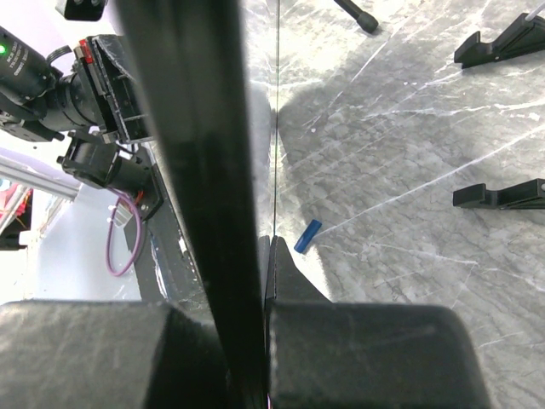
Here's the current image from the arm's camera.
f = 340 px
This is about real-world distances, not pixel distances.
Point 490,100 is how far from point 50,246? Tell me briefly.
About 1013 mm apart.
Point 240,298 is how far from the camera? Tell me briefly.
65 mm.
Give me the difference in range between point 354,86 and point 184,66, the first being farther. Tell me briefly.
Roughly 370 mm.
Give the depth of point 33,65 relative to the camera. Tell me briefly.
Close to 325 mm.
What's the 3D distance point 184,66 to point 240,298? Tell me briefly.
About 43 mm.
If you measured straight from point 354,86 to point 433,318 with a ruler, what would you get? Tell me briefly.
~418 mm
